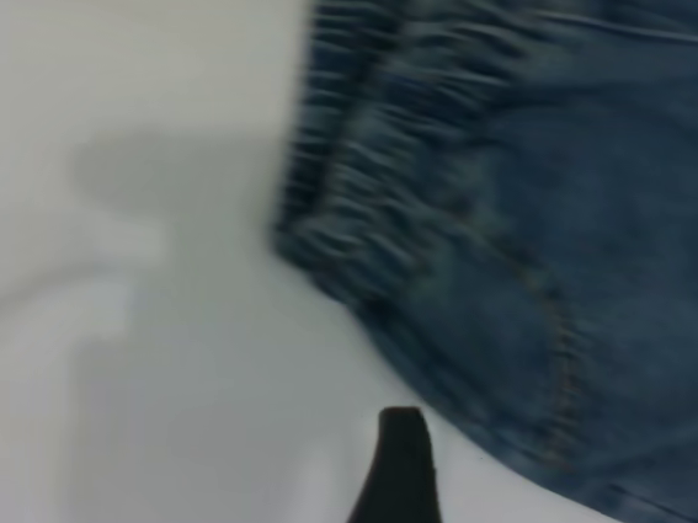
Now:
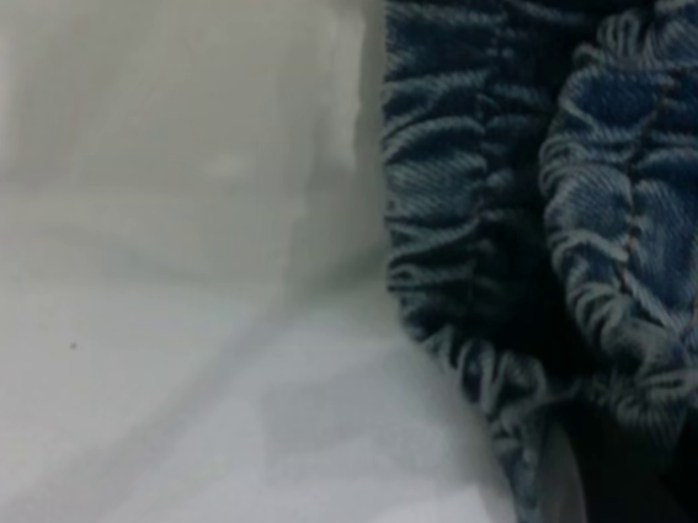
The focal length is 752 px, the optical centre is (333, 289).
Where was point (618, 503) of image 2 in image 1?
on the gripper
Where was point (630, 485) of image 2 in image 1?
on the gripper
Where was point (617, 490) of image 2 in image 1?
on the gripper
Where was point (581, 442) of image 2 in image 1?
on the gripper
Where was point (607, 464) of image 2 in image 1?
on the gripper
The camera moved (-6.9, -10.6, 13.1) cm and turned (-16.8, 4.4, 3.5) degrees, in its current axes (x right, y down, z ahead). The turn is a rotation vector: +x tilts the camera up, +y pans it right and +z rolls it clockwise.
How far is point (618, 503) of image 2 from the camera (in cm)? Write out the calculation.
In image 1: it moves with the camera, so can't triangulate
Depth ≈ 9.5 cm
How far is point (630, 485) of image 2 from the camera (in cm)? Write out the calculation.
In image 1: it moves with the camera, so can't triangulate
Depth ≈ 10.0 cm
